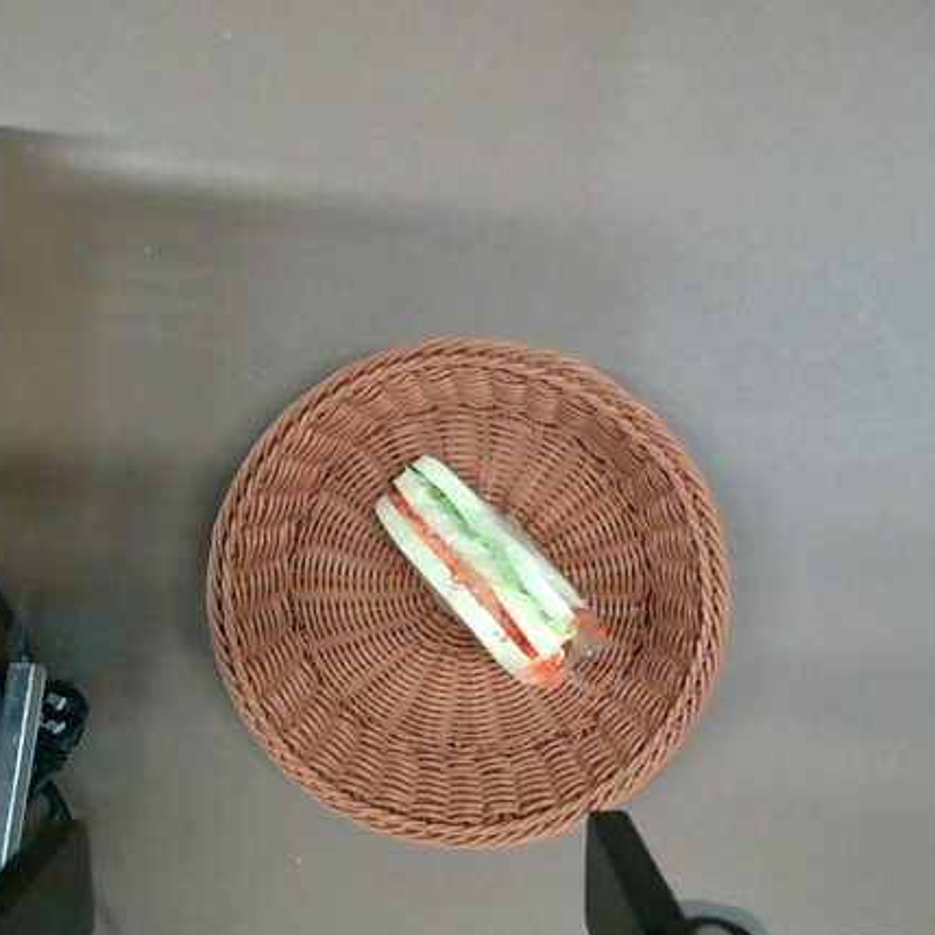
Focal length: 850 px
- Suppose someone pokes the basket at x=319, y=633 so it slides right in the picture; does it go toward the centre or away from the centre of the frame?
- toward the centre
- To keep the part of the basket at x=319, y=633 in the shot while discarding one half, right or left, which half goes?
- right
